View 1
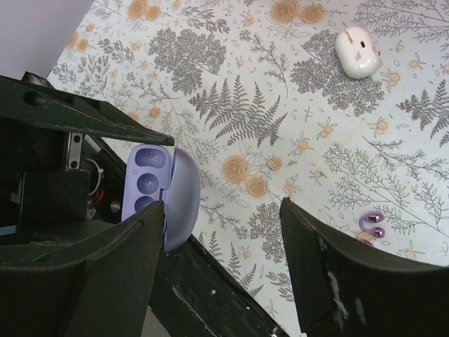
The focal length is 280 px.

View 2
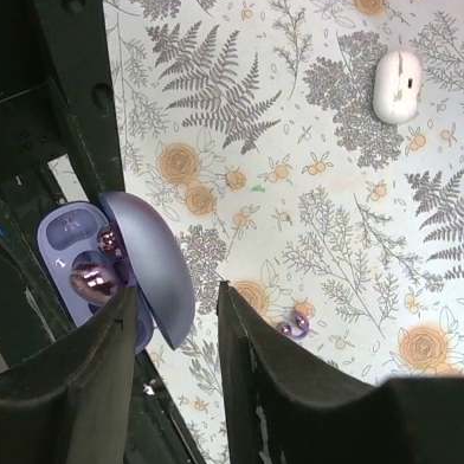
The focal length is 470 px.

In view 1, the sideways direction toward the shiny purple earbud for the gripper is right.
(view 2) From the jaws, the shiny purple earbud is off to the left as seen in the photo.
